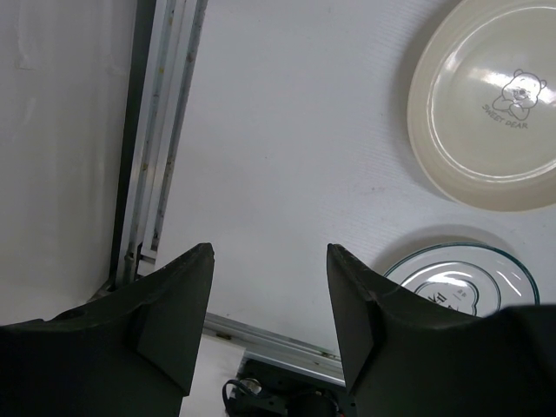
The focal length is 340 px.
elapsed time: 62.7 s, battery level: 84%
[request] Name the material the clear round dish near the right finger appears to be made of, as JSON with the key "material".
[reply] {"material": "glass"}
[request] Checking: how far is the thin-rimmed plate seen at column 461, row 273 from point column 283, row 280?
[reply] About 19.0 cm
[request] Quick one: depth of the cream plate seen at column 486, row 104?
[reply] About 28.7 cm
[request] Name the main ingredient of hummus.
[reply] Chickpeas
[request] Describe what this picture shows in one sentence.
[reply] A black two-fingered gripper is above a white surface with a cream dish bearing a bear drawing and a clear round dish, beside metal rails.
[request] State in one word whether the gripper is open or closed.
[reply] Open
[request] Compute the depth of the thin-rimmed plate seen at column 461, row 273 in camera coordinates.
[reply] About 35.6 cm
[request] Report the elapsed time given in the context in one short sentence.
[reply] The elapsed time is 62.7 s.
